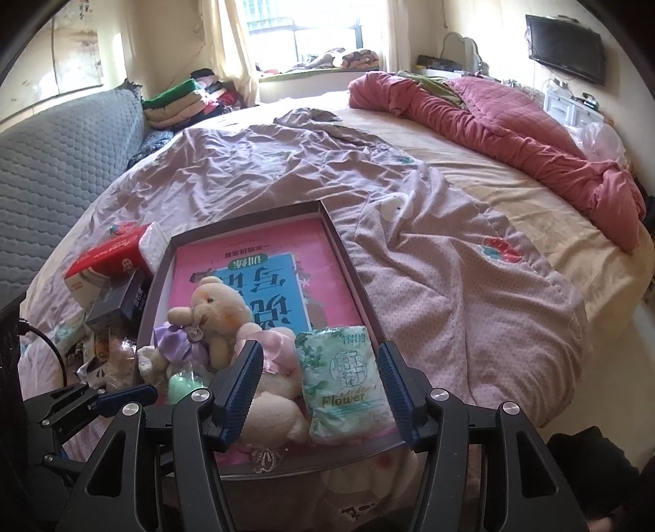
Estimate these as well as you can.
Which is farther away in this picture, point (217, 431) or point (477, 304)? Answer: point (477, 304)
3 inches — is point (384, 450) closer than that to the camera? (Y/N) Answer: N
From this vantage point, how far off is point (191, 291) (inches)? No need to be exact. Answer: 11 inches
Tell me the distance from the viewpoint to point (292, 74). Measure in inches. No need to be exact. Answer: 83 inches
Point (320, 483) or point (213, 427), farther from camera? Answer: point (320, 483)
